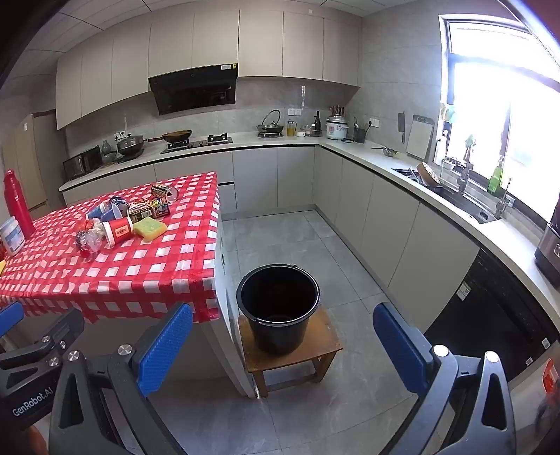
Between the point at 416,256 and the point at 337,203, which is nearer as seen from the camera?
the point at 416,256

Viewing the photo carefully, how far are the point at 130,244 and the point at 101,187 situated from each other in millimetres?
1921

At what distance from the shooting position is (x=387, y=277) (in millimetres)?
1348

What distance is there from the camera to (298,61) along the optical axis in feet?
5.618

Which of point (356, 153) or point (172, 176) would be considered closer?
point (356, 153)

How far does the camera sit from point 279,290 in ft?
2.471

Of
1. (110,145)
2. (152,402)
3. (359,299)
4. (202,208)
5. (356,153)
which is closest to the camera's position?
(202,208)

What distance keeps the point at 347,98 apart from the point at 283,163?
1246 millimetres

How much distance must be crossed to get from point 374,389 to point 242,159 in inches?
80.63

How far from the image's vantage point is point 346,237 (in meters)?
1.874

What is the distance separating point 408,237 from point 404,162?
733mm

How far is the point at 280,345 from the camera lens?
590 millimetres

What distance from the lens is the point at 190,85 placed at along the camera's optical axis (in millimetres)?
1695

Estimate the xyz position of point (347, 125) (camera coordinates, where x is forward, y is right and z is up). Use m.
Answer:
(2.055, 0.706, 1.094)

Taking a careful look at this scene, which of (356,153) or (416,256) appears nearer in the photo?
(416,256)

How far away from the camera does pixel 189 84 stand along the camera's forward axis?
167.6 cm

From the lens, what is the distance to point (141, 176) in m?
1.735

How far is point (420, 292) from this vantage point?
1.038 meters

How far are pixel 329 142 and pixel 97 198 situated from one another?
1.905 m

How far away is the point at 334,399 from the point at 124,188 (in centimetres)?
239.4

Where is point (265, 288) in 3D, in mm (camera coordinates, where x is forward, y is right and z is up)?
(737, -49, -212)

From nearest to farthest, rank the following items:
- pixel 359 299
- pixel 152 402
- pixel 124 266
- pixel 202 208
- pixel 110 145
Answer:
1. pixel 124 266
2. pixel 202 208
3. pixel 152 402
4. pixel 359 299
5. pixel 110 145

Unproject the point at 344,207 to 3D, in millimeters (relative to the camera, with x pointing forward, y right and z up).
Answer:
(1804, 549, 174)
